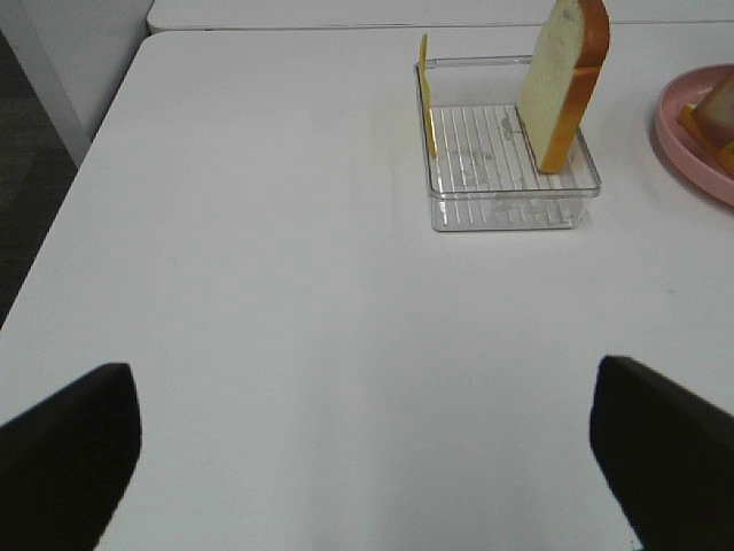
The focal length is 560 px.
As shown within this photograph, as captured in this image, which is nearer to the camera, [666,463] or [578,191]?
[666,463]

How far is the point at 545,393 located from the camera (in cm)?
38.1

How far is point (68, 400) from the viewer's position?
9.8cm

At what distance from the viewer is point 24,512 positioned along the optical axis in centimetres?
8.2

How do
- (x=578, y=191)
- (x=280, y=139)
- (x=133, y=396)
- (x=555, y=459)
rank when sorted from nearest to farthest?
(x=133, y=396)
(x=555, y=459)
(x=578, y=191)
(x=280, y=139)

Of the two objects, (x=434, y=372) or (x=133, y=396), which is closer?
(x=133, y=396)

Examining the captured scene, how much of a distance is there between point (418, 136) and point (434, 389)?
27.1 centimetres

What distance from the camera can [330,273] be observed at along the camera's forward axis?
1.472 feet

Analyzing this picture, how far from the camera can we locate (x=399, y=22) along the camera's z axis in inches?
27.42

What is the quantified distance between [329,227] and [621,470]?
0.38m

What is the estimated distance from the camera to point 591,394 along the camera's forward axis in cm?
38.0

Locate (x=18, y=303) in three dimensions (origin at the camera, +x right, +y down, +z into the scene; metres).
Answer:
(-0.263, 0.041, 0.435)

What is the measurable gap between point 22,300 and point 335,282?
0.786ft

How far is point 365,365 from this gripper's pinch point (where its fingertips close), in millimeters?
279

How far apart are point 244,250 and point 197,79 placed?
259 mm

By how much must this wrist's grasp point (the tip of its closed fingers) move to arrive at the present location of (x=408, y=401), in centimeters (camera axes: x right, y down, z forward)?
(2.9, 6.9, 25.7)

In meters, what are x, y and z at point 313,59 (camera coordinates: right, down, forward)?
(-0.059, -0.218, 0.649)

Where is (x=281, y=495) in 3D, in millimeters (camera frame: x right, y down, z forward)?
(-50, 146, 341)

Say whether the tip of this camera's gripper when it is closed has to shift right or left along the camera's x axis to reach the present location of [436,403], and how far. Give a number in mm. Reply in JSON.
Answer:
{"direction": "right", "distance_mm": 47}

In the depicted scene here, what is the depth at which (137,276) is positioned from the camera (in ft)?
1.48

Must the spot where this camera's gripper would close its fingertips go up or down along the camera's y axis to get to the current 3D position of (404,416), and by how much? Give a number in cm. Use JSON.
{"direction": "down", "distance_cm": 7.7}

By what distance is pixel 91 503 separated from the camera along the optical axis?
0.10m

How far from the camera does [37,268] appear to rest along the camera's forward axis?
0.46 metres

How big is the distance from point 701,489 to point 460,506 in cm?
27.3

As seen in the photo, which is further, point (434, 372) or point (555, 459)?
point (434, 372)

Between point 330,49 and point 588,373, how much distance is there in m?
0.46

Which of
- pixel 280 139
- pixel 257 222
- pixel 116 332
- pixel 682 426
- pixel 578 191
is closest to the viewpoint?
pixel 682 426
